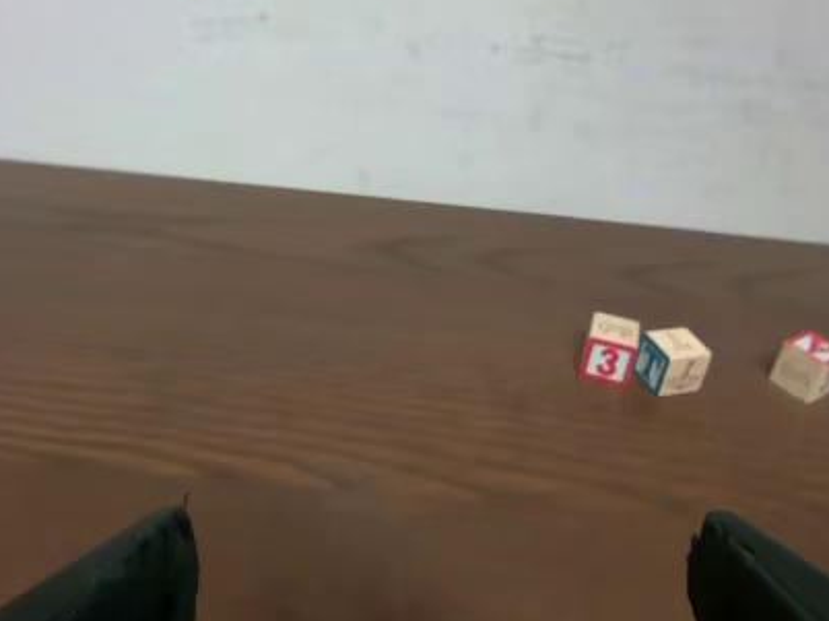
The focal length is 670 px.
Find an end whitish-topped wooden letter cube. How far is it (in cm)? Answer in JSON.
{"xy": [613, 333], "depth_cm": 40.4}
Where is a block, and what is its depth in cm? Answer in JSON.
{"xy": [673, 366], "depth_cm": 39.3}
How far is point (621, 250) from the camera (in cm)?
57.4
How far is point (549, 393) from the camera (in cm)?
39.6
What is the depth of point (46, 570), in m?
0.264
